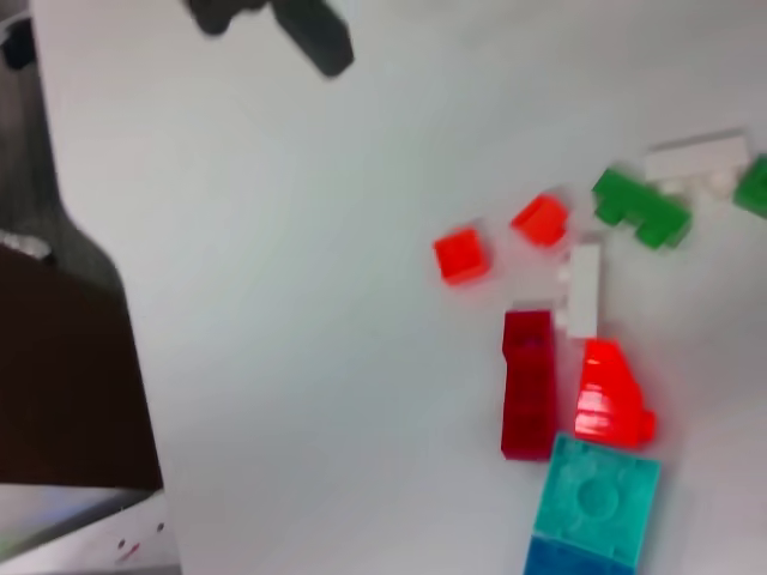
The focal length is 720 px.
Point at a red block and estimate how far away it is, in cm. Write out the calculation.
Position in the image: (611, 416)
Opposite edges: (612, 445), (624, 359)
Apparent span = √((624 − 612)² + (445 − 359)²) = 87 px
True span ≈ 2.7 cm
Distance = focal length × true span ÷ apparent span = 720 × 2.7 ÷ 87 = 22.3 cm
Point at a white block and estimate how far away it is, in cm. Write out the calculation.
Position in the image: (579, 318)
Opposite edges: (576, 338), (579, 245)
Apparent span = √((579 − 576)² + (338 − 245)²) = 93 px
True span ≈ 3.2 cm
Distance = focal length × true span ÷ apparent span = 720 × 3.2 ÷ 93 = 24.8 cm
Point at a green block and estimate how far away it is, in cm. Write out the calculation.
Position in the image: (662, 221)
Opposite edges: (595, 186), (684, 235)
Apparent span = √((684 − 595)² + (235 − 186)²) = 102 px
True span ≈ 3.3 cm
Distance = focal length × true span ÷ apparent span = 720 × 3.3 ÷ 102 = 23.3 cm
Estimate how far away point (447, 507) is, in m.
0.25
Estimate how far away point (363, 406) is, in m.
0.27
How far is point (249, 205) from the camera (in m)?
0.31
